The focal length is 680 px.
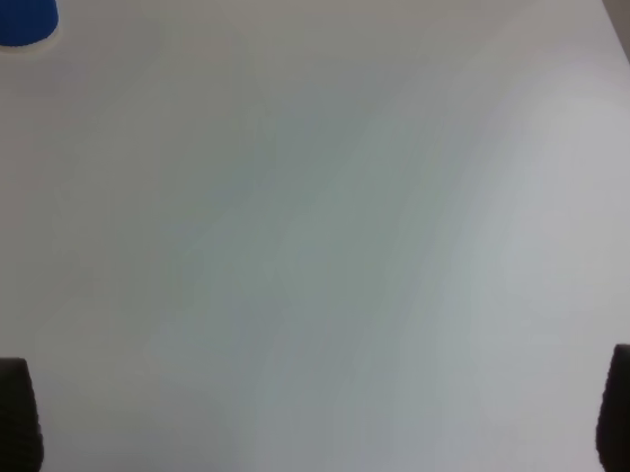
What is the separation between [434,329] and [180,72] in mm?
286

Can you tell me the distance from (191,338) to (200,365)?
0.018 m

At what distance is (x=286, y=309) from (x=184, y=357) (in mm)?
65

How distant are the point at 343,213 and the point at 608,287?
168 millimetres

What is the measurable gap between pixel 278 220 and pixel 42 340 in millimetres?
159

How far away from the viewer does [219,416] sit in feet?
1.163

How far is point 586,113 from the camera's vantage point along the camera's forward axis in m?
0.520

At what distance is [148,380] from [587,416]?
9.25 inches

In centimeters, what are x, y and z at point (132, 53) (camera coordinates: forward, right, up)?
(54.4, -14.5, 14.5)

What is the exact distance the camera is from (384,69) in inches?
21.42

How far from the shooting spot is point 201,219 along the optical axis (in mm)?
440

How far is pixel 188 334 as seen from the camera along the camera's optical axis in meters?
0.385

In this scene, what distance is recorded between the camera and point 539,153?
49.0cm

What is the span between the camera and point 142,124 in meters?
0.493

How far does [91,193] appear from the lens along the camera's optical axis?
1.477 feet

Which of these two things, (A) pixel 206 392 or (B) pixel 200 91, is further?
(B) pixel 200 91

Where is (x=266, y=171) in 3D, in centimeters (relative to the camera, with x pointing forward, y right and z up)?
(46.9, -3.4, 4.4)

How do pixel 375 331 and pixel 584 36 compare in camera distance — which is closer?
pixel 375 331

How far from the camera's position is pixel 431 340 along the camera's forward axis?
38.9cm

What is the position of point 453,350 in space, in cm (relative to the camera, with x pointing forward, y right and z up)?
(38.5, 7.8, -6.5)
